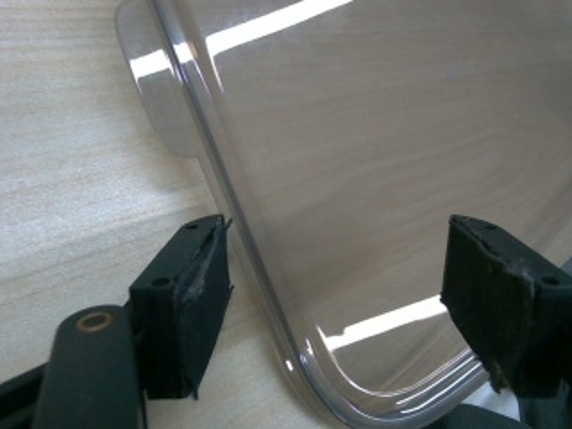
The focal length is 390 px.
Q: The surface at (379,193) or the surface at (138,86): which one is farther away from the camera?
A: The surface at (379,193) lies farther out.
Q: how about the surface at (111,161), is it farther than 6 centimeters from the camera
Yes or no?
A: yes
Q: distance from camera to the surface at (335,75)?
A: 17.4 centimeters from the camera.
